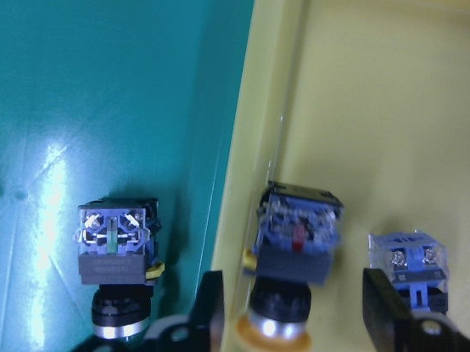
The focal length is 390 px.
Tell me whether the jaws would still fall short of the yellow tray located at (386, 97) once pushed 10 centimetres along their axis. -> No.
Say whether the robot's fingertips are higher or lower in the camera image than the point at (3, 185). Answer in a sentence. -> The robot's fingertips are lower in the camera image.
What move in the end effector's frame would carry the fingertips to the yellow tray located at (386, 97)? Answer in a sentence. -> The TCP reaches the yellow tray located at (386, 97) after a tool-frame translation of 57 millimetres right, 79 millimetres up and 70 millimetres forward.
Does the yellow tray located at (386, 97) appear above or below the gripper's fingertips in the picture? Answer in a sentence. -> The yellow tray located at (386, 97) appears above the gripper's fingertips in the picture.
